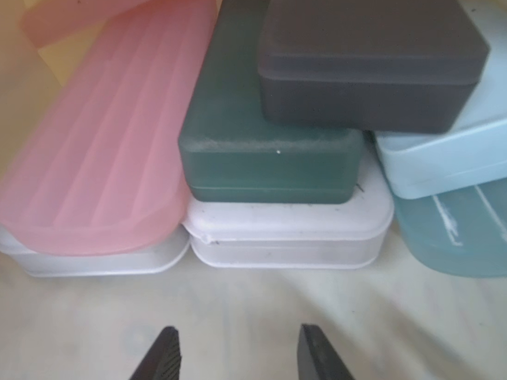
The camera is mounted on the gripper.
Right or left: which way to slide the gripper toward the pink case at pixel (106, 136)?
Left.
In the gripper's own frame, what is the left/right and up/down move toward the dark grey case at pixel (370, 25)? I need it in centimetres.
5 cm to the right / 8 cm up.
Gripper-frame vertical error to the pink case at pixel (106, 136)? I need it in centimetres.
3 cm up.
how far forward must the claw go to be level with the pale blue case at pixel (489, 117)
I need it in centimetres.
5 cm.
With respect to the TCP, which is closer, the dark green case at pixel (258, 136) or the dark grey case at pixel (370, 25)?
The dark green case.
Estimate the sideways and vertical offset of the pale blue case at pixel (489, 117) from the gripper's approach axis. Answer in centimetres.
9 cm to the right / 5 cm up.
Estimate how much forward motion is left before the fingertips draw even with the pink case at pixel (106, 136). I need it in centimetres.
8 cm.
